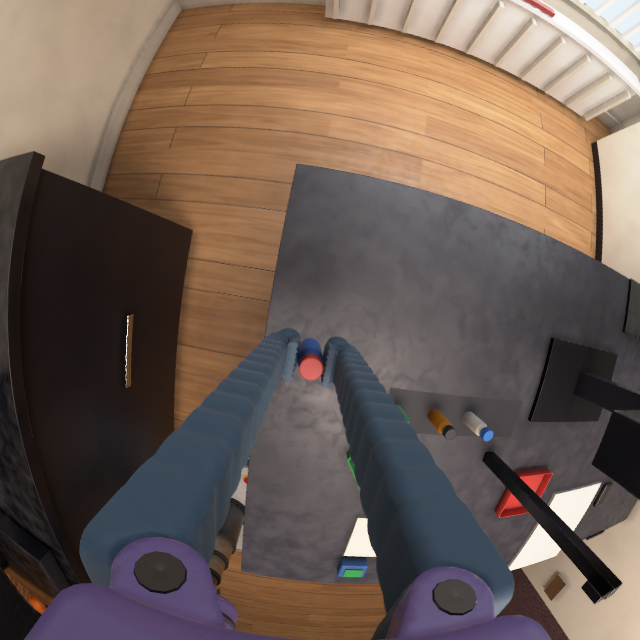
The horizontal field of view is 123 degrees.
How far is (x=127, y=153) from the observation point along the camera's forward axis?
114.4 centimetres

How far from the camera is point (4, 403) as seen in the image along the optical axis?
1.141ft

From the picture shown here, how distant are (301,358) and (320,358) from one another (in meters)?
0.02

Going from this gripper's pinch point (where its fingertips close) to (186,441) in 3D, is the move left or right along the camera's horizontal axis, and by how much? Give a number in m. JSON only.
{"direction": "left", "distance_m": 0.032}

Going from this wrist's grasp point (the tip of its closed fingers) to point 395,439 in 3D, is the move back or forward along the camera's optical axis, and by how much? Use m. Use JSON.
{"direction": "back", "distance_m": 0.188}

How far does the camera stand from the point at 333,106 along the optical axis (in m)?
1.15

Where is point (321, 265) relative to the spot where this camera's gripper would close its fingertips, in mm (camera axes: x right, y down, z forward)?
(12, -127, 184)

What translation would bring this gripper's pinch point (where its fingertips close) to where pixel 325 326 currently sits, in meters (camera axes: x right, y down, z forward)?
(0.019, -0.026, 0.196)

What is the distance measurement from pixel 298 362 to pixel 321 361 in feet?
0.10

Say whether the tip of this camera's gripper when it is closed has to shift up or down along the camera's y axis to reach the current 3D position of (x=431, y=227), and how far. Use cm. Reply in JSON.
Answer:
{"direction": "up", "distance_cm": 19.9}

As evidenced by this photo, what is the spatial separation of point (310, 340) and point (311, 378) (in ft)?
0.23

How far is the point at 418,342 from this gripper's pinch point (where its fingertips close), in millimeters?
272

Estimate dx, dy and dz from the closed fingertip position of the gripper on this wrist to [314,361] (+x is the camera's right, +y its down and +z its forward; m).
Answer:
(0.005, -0.001, -0.040)

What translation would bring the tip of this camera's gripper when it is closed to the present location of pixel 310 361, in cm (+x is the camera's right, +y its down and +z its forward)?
(0.1, -0.1, -4.0)

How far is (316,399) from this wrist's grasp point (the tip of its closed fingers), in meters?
0.23

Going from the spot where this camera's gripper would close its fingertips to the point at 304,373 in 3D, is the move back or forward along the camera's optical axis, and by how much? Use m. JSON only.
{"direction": "back", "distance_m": 0.039}

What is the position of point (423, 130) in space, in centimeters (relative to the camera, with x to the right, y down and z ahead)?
(49.3, -90.2, 116.4)

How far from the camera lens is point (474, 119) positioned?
115.4 centimetres

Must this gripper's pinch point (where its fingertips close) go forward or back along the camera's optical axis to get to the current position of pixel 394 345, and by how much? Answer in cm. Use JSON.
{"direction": "forward", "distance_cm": 20.2}

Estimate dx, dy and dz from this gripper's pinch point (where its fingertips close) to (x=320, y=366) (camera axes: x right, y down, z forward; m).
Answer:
(0.010, 0.004, -0.039)
